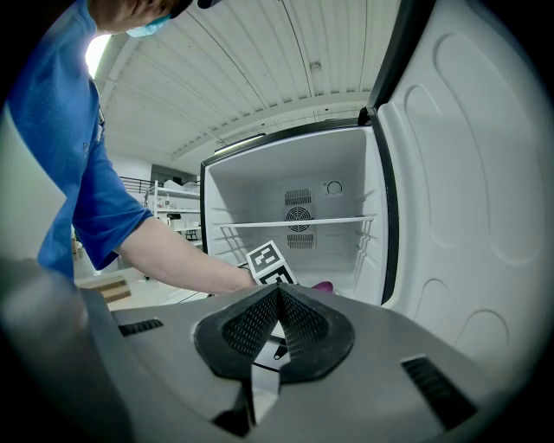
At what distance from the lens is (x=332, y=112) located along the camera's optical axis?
1693 millimetres

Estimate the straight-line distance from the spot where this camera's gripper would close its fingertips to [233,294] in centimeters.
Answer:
3.3

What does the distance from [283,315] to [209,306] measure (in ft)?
0.195

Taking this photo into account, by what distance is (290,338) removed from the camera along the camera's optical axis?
0.080 meters

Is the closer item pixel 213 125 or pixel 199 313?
pixel 199 313

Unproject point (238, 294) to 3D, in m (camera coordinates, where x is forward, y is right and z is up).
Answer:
(0.087, -0.030, -0.054)

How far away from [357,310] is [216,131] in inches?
118.92

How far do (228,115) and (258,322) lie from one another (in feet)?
8.595

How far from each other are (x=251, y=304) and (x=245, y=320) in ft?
0.034

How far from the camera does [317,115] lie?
1.799 meters

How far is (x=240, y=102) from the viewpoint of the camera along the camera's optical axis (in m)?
1.509

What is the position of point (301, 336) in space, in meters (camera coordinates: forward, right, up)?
(0.069, 0.015, -0.076)

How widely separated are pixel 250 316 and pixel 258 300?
1.2cm

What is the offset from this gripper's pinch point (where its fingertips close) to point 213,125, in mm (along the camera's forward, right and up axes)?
(1817, -1187, 1806)

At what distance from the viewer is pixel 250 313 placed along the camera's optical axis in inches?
2.78

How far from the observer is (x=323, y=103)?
4.978 ft

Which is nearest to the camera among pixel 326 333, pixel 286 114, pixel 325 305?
pixel 326 333

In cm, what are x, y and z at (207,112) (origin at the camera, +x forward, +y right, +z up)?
(160.4, -116.1, 175.7)

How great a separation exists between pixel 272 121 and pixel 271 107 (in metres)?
0.329

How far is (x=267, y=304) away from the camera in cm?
8.6

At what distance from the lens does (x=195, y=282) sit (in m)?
0.195

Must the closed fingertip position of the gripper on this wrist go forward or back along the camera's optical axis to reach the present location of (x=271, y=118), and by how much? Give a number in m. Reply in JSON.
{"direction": "forward", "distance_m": 1.792}

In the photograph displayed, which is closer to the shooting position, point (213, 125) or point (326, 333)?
point (326, 333)

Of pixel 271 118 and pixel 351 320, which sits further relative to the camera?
pixel 271 118

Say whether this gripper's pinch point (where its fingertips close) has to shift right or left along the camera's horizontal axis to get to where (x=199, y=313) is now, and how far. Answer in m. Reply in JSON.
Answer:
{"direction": "left", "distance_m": 0.038}

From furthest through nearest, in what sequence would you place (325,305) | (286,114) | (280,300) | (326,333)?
(286,114), (280,300), (325,305), (326,333)

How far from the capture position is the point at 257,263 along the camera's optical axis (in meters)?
0.242
